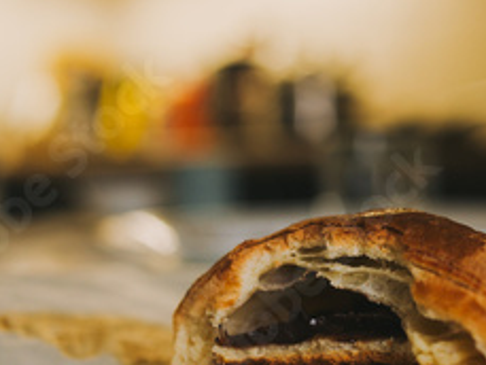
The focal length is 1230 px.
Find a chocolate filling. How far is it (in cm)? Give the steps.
Location: (308, 317)
Edges: (219, 327), (395, 315)
Size in the image = sqrt((395 - 219)^2 + (327 - 315)^2) = 176 px
Real size ≈ 4.0 cm
Distance = focal length * real size / size in the image = 1230 * 4.0 / 176 = 28.0 cm
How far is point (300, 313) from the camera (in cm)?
28.1
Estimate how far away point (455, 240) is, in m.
0.259
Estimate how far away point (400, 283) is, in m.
0.265
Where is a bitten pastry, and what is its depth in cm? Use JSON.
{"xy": [387, 317], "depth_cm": 27.5}
